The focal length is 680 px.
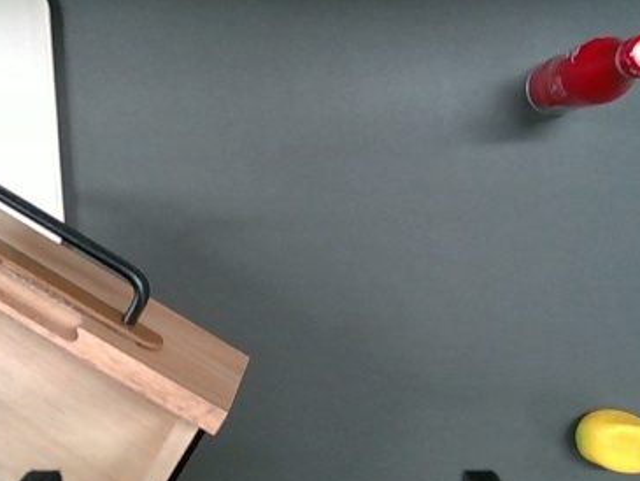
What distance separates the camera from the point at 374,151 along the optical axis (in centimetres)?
64.6

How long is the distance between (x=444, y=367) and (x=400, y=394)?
0.05 meters

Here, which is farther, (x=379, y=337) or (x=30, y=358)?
(x=379, y=337)

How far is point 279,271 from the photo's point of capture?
655 millimetres

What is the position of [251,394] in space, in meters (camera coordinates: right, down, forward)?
(-0.068, 0.152, 0.667)

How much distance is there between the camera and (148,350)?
384 millimetres

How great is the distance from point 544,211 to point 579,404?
19.6 centimetres

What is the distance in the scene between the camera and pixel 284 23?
63.3 centimetres

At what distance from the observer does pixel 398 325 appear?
66.3 centimetres

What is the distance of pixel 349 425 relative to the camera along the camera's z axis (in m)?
0.67

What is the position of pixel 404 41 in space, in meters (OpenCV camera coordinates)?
(0.078, -0.186, 0.637)

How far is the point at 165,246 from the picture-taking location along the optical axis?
0.65 m

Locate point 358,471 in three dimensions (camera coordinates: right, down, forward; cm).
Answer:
(3.9, 23.2, 67.6)

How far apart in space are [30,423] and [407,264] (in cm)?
36.3

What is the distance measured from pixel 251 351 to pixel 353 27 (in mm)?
325

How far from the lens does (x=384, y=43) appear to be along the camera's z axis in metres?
0.64

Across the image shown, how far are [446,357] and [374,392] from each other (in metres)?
0.08

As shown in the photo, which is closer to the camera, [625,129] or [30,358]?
[30,358]

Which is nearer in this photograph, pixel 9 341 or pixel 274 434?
pixel 9 341

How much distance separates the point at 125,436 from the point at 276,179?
0.940 feet

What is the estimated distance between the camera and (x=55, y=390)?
45.3 cm
